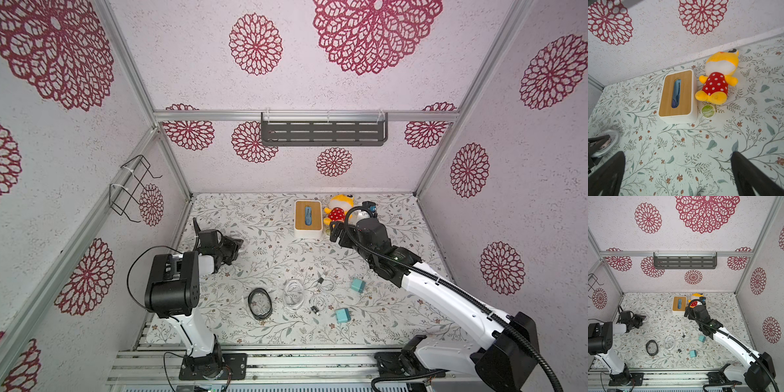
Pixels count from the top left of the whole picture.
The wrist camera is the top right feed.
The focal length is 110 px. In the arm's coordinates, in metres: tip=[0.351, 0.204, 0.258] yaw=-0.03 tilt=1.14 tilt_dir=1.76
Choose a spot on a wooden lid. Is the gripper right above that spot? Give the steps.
Wooden lid: pixel (676, 94)
Spot straight below the gripper: (720, 174)
Error right in the picture ≈ -0.101 m
Error up in the picture ≈ 0.223 m
Picture right, in the arm's axes = (cos(yaw), sin(yaw)) = (cos(-0.03), sin(-0.03)) = (1.000, -0.030)
Picture up, in the arm's axes = (-sin(yaw), cos(yaw)) = (0.030, 1.000)
Move = error right * picture right + error up * picture up = -0.101 * (1.000, -0.030) + 0.223 * (0.030, 1.000) = (-0.094, 0.226) m
Goal = tip + move = (0.351, 0.204) + (-0.094, 0.226) = (0.257, 0.430) m
Length of the move = sqrt((-0.094)^2 + 0.226^2) = 0.245 m
Lined up (within 0.02 m)? 0.245 >= 0.02, so no
